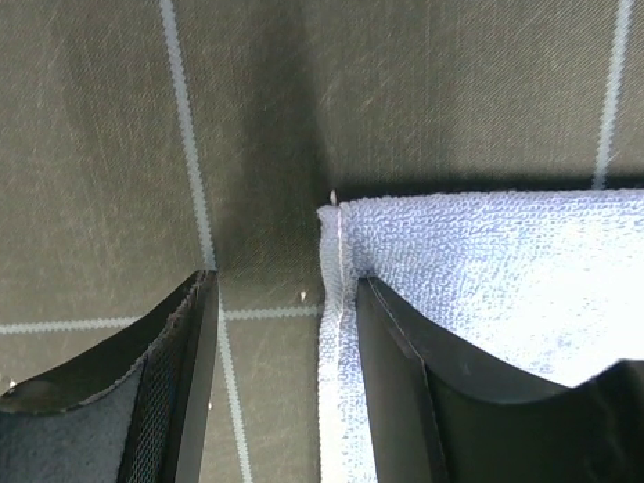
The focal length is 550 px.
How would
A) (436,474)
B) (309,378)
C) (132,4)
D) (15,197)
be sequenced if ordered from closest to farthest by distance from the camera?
1. (436,474)
2. (132,4)
3. (15,197)
4. (309,378)

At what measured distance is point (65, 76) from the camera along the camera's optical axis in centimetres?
12.7

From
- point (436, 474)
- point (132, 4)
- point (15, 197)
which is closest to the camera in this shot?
point (436, 474)

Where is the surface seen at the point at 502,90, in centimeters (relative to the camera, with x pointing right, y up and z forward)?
(4.3, 3.6, 13.1)

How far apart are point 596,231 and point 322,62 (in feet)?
0.275

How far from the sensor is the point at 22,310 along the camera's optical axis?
6.18 inches

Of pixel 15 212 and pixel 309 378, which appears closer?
pixel 15 212

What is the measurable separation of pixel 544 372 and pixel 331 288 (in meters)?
0.070

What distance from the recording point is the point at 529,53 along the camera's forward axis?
0.417 ft

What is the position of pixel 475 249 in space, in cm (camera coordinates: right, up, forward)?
(4.1, -0.2, 14.6)

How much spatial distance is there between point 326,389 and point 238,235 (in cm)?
5.6

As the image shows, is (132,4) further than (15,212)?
No

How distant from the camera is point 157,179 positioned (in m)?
0.139

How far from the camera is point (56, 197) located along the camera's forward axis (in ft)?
0.463

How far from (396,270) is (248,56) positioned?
6.8 centimetres

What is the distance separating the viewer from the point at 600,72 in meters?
0.129

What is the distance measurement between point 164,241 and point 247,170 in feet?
0.103

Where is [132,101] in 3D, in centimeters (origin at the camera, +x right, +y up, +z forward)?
(-4.7, 3.4, 13.0)

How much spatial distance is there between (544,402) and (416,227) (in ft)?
0.332

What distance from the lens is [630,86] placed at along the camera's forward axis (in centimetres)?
13.1

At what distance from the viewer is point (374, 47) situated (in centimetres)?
12.6

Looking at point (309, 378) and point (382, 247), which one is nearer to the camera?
point (382, 247)

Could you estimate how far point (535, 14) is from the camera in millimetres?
123
